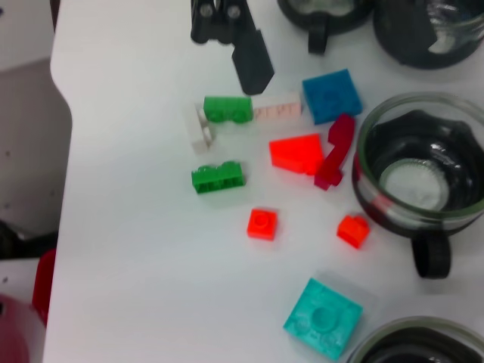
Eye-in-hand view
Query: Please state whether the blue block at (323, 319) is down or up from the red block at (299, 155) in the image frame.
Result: Down.
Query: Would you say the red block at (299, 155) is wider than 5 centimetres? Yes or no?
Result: No.
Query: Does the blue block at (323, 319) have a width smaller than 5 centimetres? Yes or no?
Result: Yes.
